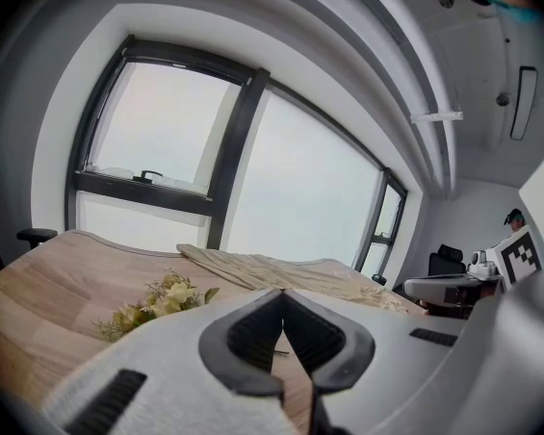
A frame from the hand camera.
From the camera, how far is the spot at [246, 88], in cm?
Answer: 68 cm
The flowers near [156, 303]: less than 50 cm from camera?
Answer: Yep
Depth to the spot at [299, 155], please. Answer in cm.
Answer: 101 cm
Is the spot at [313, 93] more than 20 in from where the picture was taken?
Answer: Yep
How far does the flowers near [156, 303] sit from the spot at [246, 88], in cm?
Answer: 103 cm
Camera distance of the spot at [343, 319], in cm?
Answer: 6 cm
